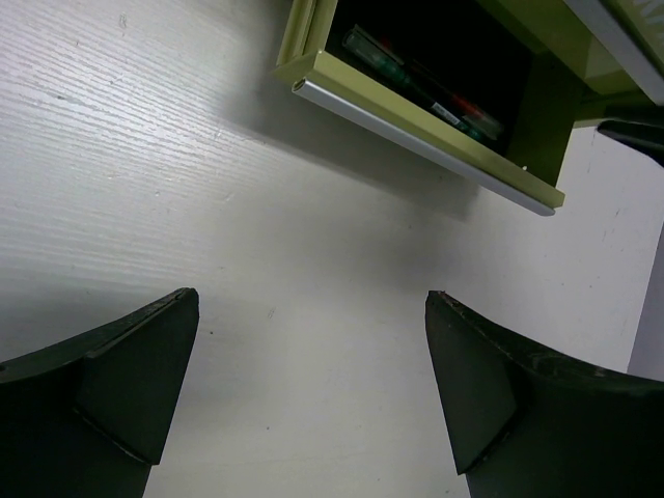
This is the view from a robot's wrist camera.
With respect to the fingers, the drawer near column 537, row 93 is located on the right.
The remaining forward travel before the fingers are even with the drawer near column 537, row 93 is 0.24 metres.
